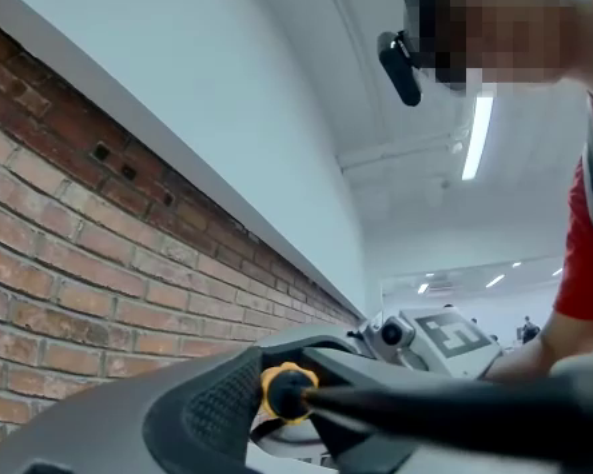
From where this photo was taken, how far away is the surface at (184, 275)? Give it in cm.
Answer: roughly 48.1 centimeters
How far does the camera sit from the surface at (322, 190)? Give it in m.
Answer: roughly 1.350 meters
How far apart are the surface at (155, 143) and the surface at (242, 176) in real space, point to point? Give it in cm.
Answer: roughly 24.5 centimeters
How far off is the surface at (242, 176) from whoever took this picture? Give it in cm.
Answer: roughly 55.5 centimeters
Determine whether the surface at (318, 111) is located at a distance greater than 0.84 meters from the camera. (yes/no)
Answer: yes
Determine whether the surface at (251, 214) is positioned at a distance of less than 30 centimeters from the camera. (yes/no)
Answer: no
